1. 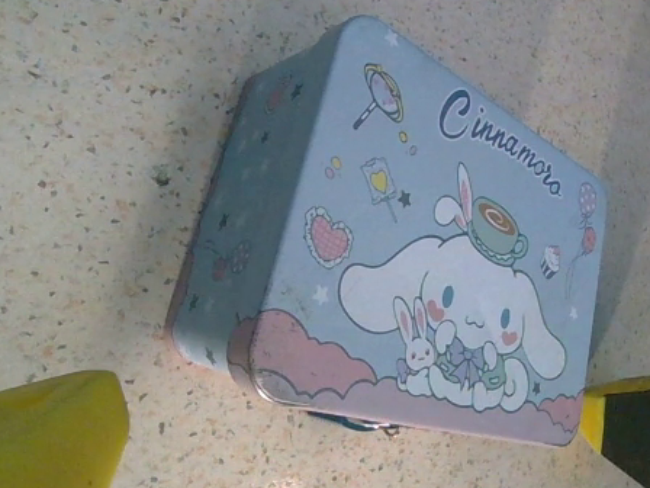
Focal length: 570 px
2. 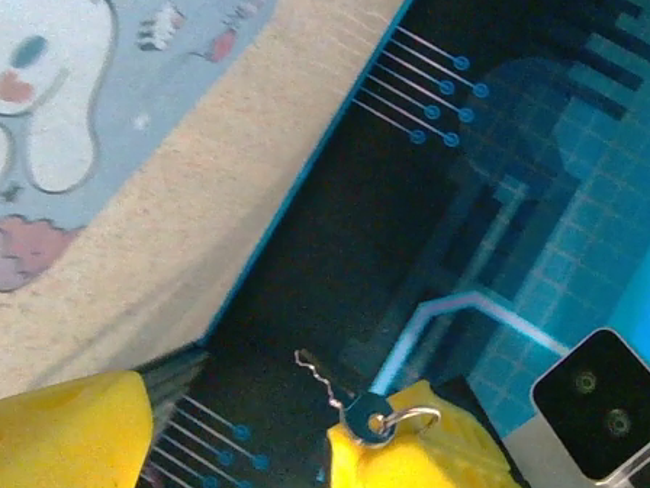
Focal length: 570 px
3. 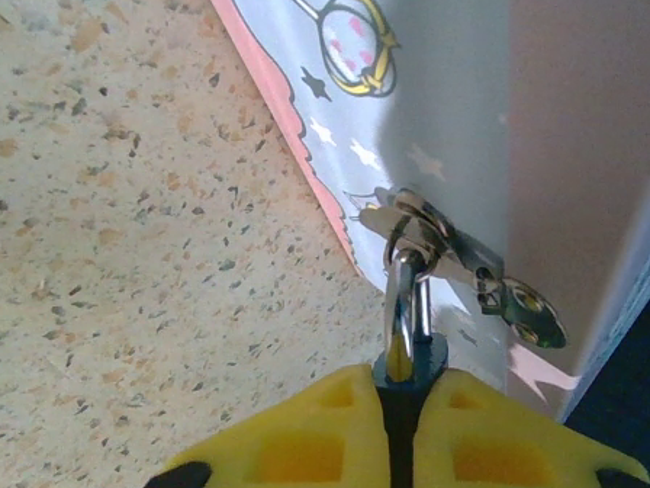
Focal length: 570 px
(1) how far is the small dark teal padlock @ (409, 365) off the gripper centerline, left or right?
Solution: right: 1 mm
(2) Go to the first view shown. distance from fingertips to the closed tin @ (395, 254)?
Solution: roughly 100 mm
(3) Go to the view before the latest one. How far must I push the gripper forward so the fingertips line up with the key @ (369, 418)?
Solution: roughly 31 mm
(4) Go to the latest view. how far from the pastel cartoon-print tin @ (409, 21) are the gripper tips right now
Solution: roughly 62 mm
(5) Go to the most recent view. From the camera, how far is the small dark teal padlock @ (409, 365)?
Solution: roughly 87 mm
